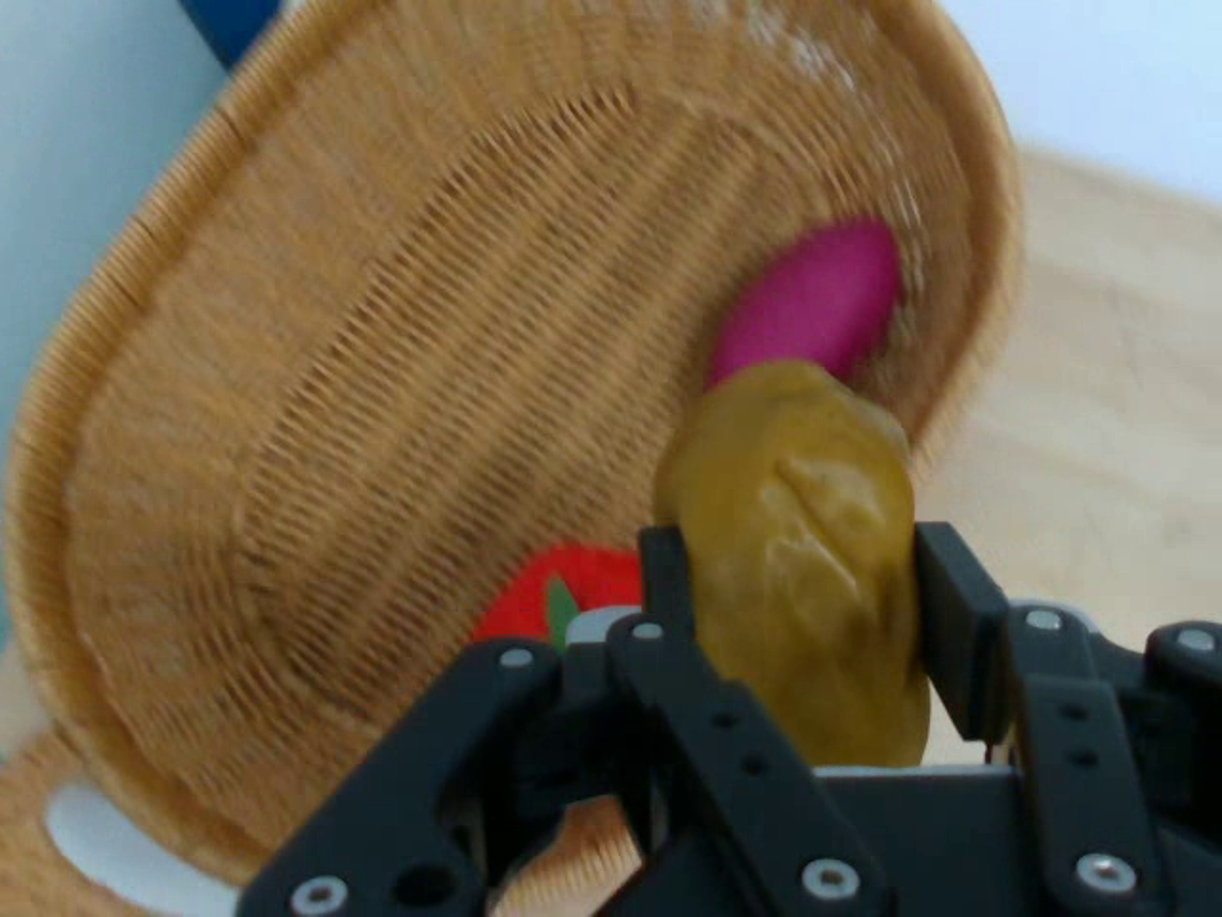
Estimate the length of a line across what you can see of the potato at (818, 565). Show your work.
Physical size ≈ 3.6 cm
Endpoints: (690, 576), (911, 558)
Size in pixels = √((911 - 690)² + (576 - 558)²) = 222 px
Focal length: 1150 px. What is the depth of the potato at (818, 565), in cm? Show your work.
Distance = focal length × physical size / size in pixels = 1150 × 3.6 / 222 = 18.6 cm
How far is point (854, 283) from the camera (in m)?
0.392
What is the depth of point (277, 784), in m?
0.386
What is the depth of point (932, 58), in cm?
39.0
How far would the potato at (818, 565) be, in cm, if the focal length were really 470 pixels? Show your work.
Distance = focal length × physical size / size in pixels = 470 × 3.6 / 222 = 7.6 cm
